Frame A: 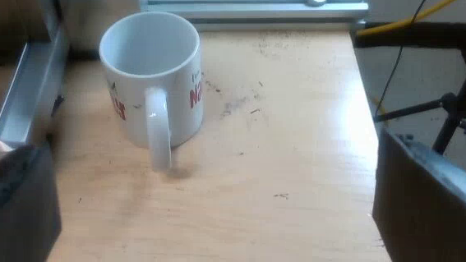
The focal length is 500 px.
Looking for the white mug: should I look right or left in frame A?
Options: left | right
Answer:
left
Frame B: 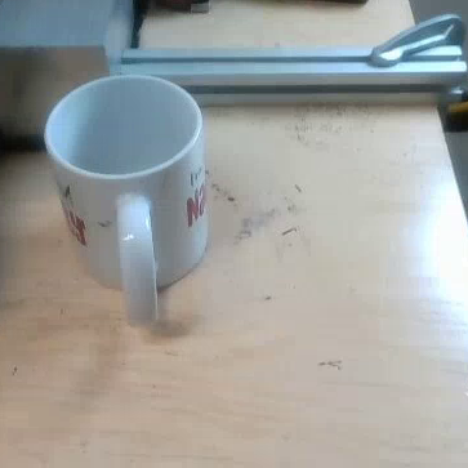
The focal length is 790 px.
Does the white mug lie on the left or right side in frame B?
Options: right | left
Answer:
left
